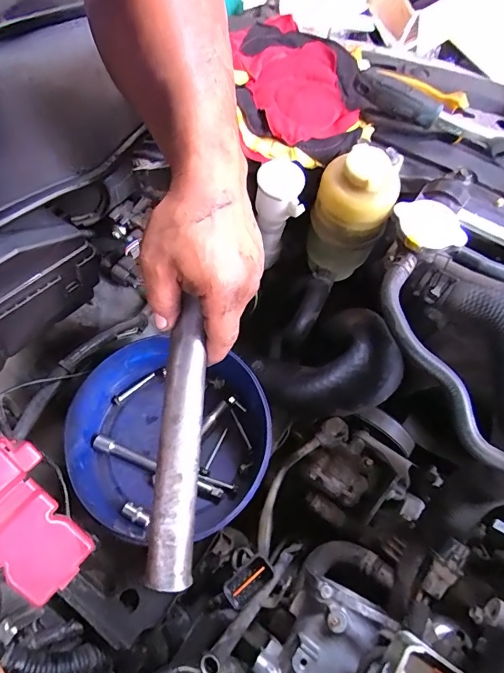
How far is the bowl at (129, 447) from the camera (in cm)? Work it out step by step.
Opposite edges: (145, 337), (145, 545)
True size: about 22.2 cm
Apparent size = 545 - 337 = 208 px
Focal length: about 420 px
Distance = focal length * true size / apparent size = 420 * 22.2 / 208 = 44.8 cm
